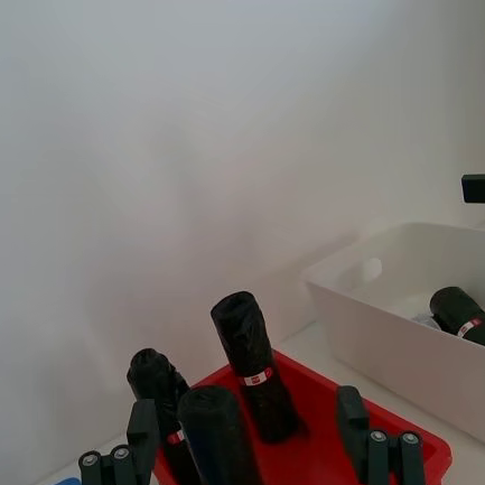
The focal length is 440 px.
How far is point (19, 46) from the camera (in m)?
0.420
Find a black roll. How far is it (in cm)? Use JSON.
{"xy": [210, 411], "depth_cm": 27.9}
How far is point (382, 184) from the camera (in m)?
0.688
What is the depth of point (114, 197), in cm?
49.1
